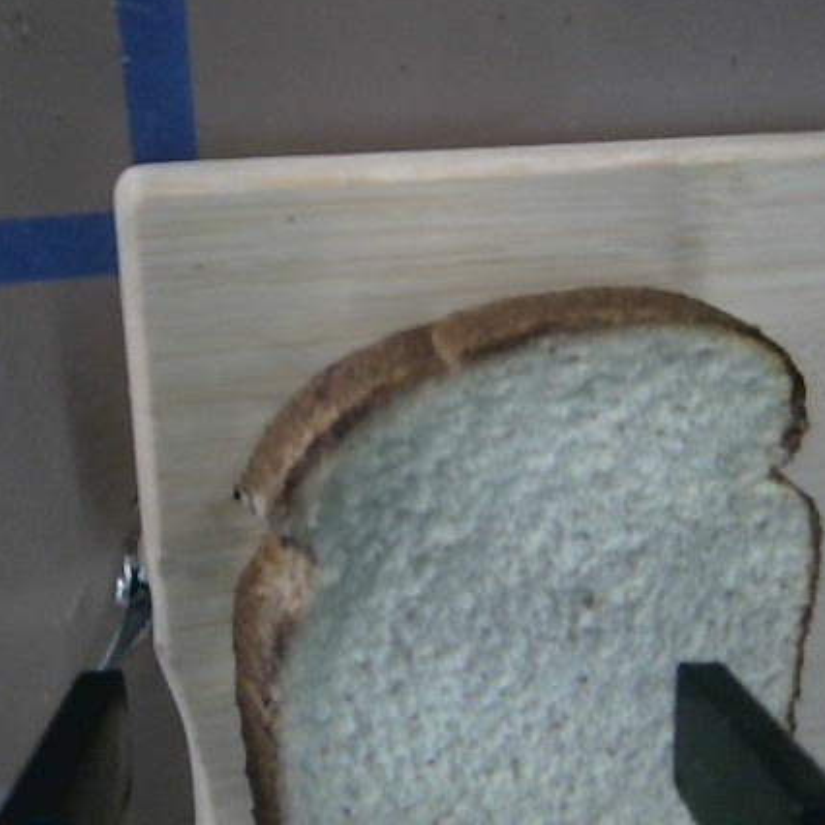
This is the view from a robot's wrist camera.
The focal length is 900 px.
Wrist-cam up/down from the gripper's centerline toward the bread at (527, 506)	up
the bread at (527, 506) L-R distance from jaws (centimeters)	right: 2.0
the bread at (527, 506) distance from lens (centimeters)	14.3
